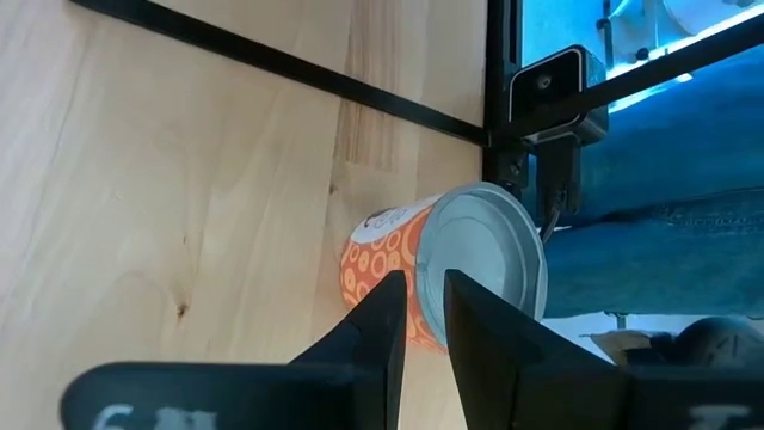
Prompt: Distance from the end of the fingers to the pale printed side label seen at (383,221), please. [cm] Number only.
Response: 4.8

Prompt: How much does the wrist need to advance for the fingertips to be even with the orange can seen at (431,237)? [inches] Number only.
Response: 0.8

